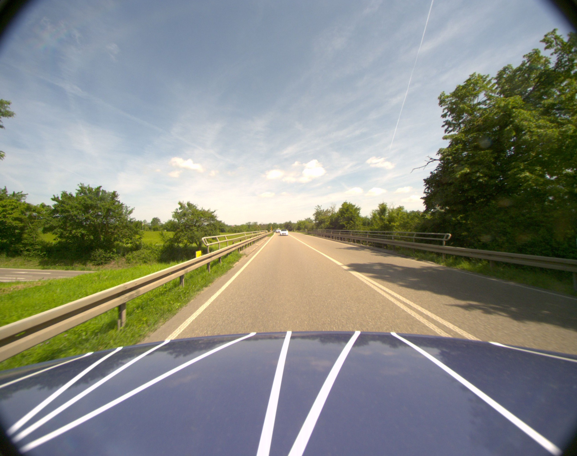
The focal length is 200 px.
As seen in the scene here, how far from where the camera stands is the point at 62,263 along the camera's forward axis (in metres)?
30.2

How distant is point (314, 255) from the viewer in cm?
1225

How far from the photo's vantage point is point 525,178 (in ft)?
24.7

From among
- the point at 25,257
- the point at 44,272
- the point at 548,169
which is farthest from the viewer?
the point at 25,257

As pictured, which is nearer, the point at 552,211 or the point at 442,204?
the point at 552,211

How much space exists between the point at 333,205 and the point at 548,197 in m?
35.6

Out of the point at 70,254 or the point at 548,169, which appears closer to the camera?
the point at 548,169

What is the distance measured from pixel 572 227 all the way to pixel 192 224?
1274 inches

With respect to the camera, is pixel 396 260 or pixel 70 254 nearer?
pixel 396 260

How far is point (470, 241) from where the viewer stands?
10.9m

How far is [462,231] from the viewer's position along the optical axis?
1118cm

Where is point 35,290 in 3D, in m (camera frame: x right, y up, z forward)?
(-9.87, -2.33, 7.86)

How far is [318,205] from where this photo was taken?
48432 mm

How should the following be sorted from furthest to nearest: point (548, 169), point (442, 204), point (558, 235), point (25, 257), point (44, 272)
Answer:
point (25, 257), point (44, 272), point (442, 204), point (548, 169), point (558, 235)

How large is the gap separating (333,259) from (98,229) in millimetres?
36480

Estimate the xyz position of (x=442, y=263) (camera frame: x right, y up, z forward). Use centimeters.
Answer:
(679, -150, 900)

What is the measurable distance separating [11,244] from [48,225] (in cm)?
1072

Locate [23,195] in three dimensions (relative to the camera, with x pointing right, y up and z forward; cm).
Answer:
(-4344, 560, 3310)

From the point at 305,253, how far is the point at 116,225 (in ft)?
103

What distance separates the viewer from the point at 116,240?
31.5 meters

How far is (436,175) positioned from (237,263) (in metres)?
12.2

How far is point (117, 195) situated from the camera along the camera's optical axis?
32734 millimetres

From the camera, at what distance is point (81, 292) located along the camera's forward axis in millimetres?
6367
